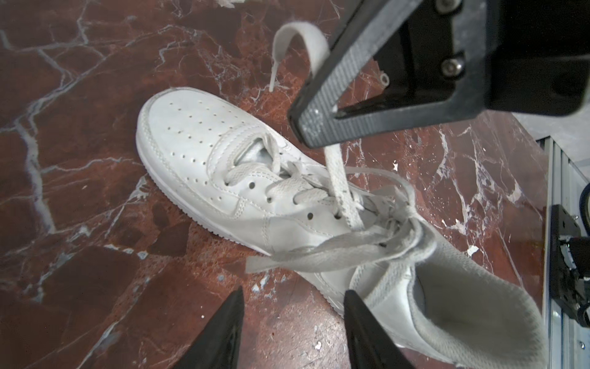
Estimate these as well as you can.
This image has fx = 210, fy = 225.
**Question:** Where does the shoe sit, left or right, with respect to the gripper? Tell me briefly.
**Answer:** My answer: right.

**Question:** From the fingertips, how far forward (along the gripper axis) is the shoe? Tell me briefly.
**Answer:** Approximately 1.9 cm.

**Question:** Gripper frame: the shoe's up/down offset from the tool axis? Tell me briefly.
**Answer:** Roughly 1.4 cm up.

